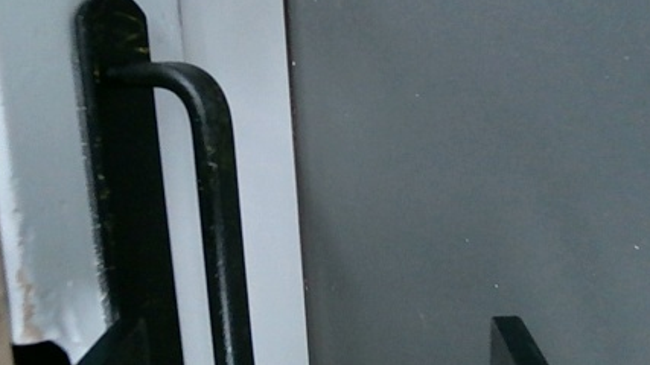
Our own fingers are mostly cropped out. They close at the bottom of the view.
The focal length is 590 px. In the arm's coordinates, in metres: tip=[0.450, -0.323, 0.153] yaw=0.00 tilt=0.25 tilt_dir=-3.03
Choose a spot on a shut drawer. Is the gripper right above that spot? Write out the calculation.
Shut drawer: pixel (232, 67)
Where the gripper would land: (413, 214)
Gap right in the image ≈ -0.063 m
Gap up in the image ≈ 0.081 m
Image right, in the arm's axes = (cos(yaw), sin(yaw)) = (cos(0.00), sin(0.00)) = (1.000, 0.000)
Image up, in the arm's axes = (-sin(yaw), cos(yaw)) = (0.000, 1.000)
Move = gap right · image right + gap up · image up = -0.063 · (1.000, 0.000) + 0.081 · (0.000, 1.000) = (-0.063, 0.081) m
Target = tip + move = (0.450, -0.323) + (-0.063, 0.081) = (0.387, -0.242) m
Length of the move = √((-0.063)² + 0.081²) = 0.103 m
Lined up (within 0.02 m)? 0.103 ≥ 0.02, so no
